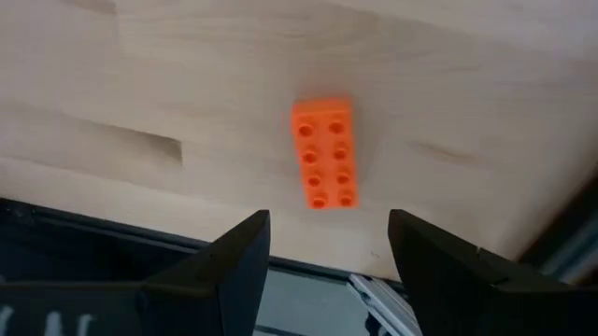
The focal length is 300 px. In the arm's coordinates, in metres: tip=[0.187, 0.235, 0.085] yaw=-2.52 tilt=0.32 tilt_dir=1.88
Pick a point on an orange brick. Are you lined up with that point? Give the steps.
Orange brick: pixel (325, 153)
Where the gripper would land: (332, 134)
Error right in the image ≈ -0.003 m
Error up in the image ≈ -0.011 m
Image right, in the arm's axes = (cos(yaw), sin(yaw)) = (cos(-2.52), sin(-2.52)) = (-0.813, -0.582)
Image up, in the arm's axes = (-sin(yaw), cos(yaw)) = (0.582, -0.813)
Move = error right · image right + error up · image up = -0.003 · (-0.813, -0.582) + (-0.011) · (0.582, -0.813) = (-0.004, 0.011) m
New position = tip + move = (0.187, 0.235) + (-0.004, 0.011) = (0.183, 0.246) m
Distance to move = √((-0.004)² + 0.011²) = 0.012 m
Lined up (within 0.02 m)? 0.012 < 0.02, so yes
